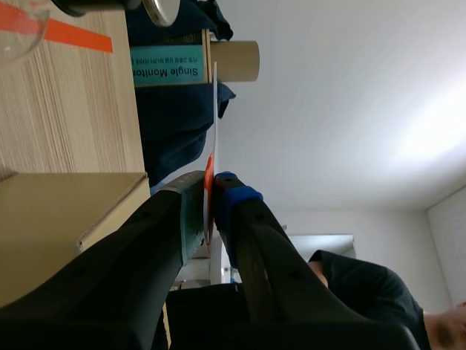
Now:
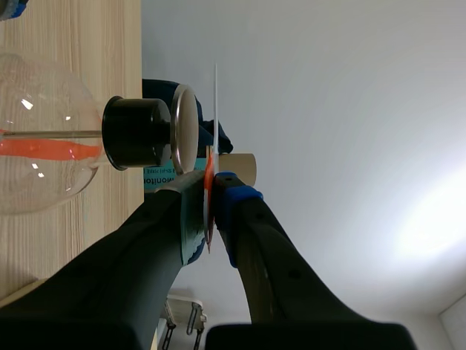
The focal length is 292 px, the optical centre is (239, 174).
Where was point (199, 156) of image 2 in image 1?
[194, 42]
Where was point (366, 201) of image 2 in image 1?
[374, 101]
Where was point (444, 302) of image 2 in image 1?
[433, 199]
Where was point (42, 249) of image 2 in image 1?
[16, 140]
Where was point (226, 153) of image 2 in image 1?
[225, 40]
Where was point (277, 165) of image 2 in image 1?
[282, 59]
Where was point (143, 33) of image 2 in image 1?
out of view
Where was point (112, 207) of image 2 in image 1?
[97, 98]
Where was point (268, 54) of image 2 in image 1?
out of view
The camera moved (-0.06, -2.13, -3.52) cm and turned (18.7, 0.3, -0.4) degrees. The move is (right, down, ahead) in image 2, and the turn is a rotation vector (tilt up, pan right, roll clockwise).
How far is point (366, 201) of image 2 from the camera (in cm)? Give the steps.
Same point in image 1: (374, 101)
Lens distortion: small
Without the rotation = (374, 101) rotated by (-18.7, -0.3, 0.4) degrees = (369, 199)
Parallax in x = 369 - 366 = 3 px, too small to triangulate
Estimated depth ≈ 136.3 cm
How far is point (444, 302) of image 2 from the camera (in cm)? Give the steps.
Same point in image 1: (433, 199)
Lens distortion: small
Without the rotation = (433, 199) rotated by (-18.7, -0.3, 0.4) degrees = (447, 303)
Parallax in x = 447 - 444 = 3 px, too small to triangulate
Estimated depth ≈ 213.7 cm
